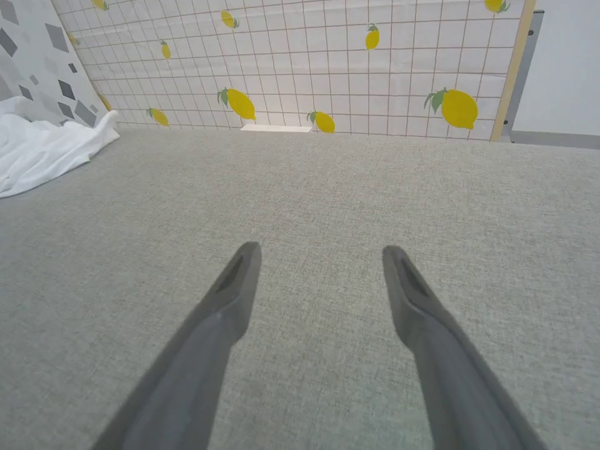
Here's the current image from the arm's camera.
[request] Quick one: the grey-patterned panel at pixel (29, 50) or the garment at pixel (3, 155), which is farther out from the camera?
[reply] the grey-patterned panel
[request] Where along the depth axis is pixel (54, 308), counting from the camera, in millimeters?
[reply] 165 millimeters
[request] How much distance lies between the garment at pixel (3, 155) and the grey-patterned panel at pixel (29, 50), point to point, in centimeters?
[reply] 105.4 centimeters
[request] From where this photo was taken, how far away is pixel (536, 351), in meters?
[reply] 0.114 meters
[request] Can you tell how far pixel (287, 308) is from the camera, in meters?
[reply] 0.143 meters
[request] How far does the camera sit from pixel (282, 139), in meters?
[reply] 0.295 meters
